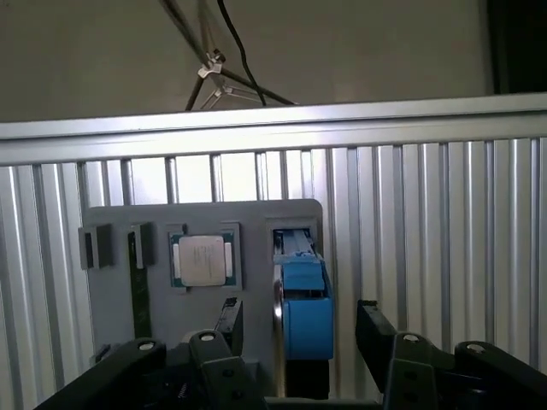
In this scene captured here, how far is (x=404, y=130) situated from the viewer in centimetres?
29.4

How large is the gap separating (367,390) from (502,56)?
3.732 feet

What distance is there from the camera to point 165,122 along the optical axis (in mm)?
292

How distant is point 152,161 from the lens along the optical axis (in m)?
0.293

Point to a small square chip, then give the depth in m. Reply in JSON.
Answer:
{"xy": [203, 259], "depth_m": 0.276}

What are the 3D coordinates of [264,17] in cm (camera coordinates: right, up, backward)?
(-2.6, 59.7, -104.3)

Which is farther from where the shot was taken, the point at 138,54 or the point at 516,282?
the point at 138,54

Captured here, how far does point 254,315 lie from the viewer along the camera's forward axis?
0.294 m

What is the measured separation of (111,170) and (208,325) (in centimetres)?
15.9

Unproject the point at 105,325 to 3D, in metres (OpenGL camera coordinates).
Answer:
(-0.147, -0.101, -0.295)

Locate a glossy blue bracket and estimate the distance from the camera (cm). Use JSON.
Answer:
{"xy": [306, 319], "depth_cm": 14.3}

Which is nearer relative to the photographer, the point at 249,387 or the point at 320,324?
the point at 249,387

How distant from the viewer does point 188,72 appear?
1056 millimetres

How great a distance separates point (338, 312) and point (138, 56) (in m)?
1.069

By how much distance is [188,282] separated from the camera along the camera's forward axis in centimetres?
27.8

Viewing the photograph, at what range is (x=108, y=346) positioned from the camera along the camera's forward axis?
29.4 centimetres

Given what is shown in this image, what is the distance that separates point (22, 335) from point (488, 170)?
1.453 feet

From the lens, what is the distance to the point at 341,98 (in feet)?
3.434

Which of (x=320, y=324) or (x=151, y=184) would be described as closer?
(x=320, y=324)
